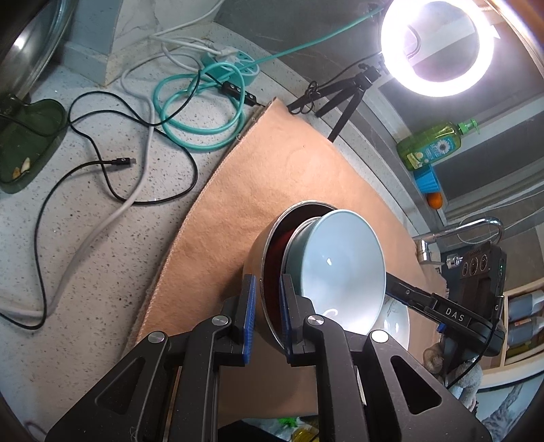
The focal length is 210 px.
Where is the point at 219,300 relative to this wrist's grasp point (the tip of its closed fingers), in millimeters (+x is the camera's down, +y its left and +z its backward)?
(32, 44, -46)

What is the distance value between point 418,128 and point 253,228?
61.9cm

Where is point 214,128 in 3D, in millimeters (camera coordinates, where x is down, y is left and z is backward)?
(-137, 76, -266)

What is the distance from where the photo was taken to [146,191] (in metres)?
0.192

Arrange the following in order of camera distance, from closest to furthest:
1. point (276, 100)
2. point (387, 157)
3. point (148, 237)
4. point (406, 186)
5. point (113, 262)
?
point (113, 262), point (148, 237), point (276, 100), point (387, 157), point (406, 186)

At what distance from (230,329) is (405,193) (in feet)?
2.157

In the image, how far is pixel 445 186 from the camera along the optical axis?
0.609 metres

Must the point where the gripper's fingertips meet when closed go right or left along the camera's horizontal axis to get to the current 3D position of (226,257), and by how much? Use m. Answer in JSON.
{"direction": "left", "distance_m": 0.039}

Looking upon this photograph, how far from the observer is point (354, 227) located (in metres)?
0.168

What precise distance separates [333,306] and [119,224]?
0.209 metres

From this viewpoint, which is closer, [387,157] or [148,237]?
[148,237]

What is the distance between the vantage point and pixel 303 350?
0.217ft

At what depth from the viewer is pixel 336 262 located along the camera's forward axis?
16.5 cm

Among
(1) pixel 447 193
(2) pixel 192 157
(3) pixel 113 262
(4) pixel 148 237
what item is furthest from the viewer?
(1) pixel 447 193

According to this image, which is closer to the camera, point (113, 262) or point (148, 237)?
point (113, 262)

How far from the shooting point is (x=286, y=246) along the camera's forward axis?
0.452 feet

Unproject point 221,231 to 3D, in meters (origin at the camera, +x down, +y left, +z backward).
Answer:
(0.005, 0.045, -0.195)

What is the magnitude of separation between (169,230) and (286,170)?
16.3 centimetres

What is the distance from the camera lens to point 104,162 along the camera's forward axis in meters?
0.159

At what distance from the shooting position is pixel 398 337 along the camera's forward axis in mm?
266

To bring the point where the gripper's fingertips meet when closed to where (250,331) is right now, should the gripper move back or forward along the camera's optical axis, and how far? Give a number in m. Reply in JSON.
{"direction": "back", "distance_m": 0.052}

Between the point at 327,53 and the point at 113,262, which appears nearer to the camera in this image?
the point at 113,262

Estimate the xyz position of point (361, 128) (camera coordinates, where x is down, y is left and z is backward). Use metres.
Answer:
(-0.242, -0.231, -0.443)

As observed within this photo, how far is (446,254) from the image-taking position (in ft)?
2.226

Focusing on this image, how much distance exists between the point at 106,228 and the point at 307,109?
45.5cm

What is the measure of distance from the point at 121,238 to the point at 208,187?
101 millimetres

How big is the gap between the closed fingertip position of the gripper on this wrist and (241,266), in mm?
72
